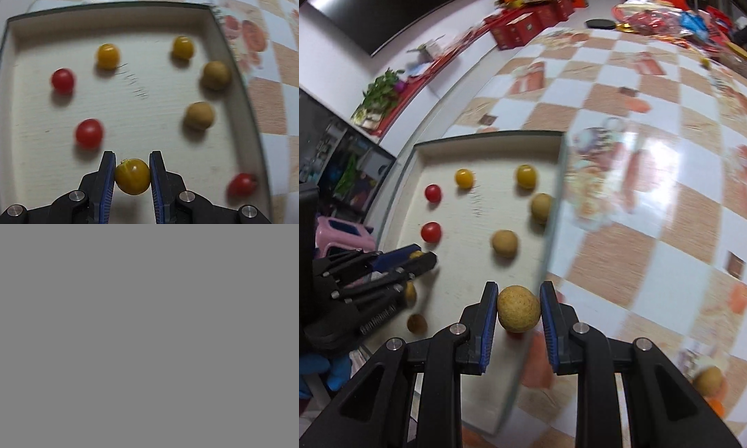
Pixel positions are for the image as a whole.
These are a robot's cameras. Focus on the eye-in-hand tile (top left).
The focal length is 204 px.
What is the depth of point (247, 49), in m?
0.217
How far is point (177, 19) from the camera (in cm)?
20.4
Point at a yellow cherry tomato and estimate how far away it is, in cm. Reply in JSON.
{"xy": [132, 175], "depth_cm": 11.0}
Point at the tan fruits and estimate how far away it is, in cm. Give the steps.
Location: (199, 115)
Opposite edges: (198, 132), (200, 101)
Size in the image = sqrt((200 - 198)^2 + (132 - 101)^2) = 31 px
True size: about 2.6 cm
Depth = focal length * true size / size in the image = 204 * 2.6 / 31 = 17.1 cm
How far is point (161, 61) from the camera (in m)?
0.193
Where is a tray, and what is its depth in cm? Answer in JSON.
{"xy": [246, 90], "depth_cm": 15.7}
